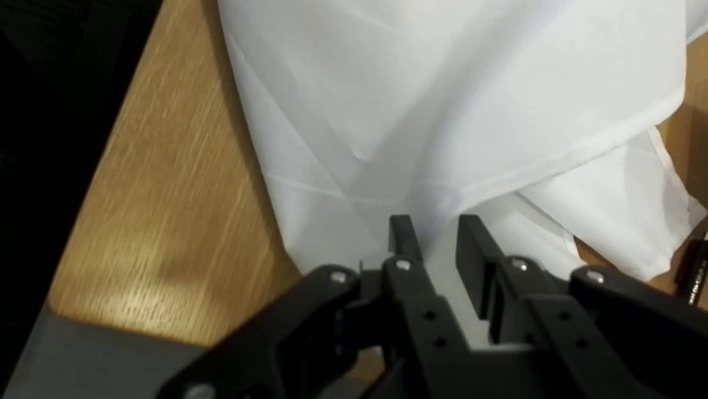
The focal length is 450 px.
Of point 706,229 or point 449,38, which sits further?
point 706,229

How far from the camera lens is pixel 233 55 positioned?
0.855 ft

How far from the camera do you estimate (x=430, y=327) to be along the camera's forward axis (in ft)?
0.306

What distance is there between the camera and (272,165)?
25.1 centimetres

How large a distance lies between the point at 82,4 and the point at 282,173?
0.979m

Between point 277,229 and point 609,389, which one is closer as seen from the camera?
point 609,389

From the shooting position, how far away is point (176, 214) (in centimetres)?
25.9

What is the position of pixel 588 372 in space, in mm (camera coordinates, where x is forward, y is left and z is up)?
(79, -41, -30)

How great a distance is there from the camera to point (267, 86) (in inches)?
9.78

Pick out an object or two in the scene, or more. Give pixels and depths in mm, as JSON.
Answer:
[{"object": "wood-grain table", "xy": [176, 176], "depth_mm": 263}]

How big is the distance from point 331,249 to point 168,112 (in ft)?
0.424

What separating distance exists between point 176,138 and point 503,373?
0.768 feet

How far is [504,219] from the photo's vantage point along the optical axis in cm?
31.5

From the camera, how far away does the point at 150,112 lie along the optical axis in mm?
265

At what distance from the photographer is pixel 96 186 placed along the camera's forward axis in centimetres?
24.9

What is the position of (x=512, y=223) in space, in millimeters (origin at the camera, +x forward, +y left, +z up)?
(317, -111, -17)

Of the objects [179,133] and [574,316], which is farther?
[179,133]

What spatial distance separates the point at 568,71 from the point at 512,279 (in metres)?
0.101
